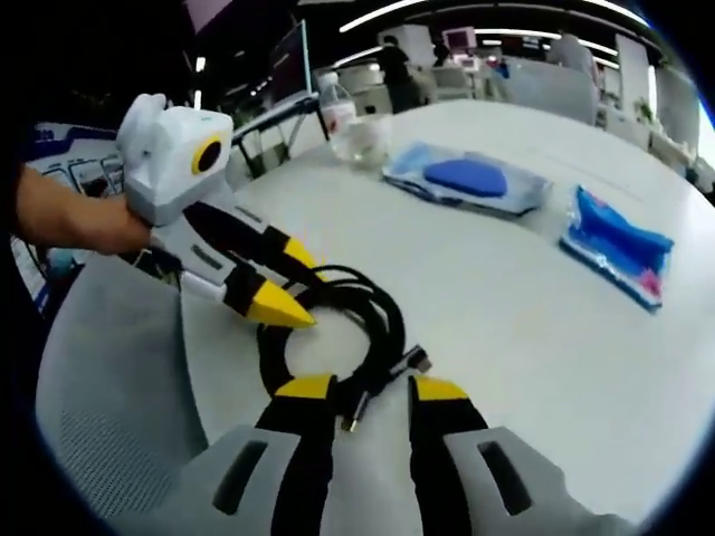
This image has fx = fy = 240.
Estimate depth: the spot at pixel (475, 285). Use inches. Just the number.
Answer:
6.5
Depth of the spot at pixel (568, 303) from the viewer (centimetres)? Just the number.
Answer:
12.8
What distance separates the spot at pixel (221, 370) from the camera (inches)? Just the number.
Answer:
6.4
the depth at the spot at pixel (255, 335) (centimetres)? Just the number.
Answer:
18.2
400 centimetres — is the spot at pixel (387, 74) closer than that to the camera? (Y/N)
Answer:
Y
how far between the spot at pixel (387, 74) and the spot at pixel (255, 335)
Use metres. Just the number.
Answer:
3.751
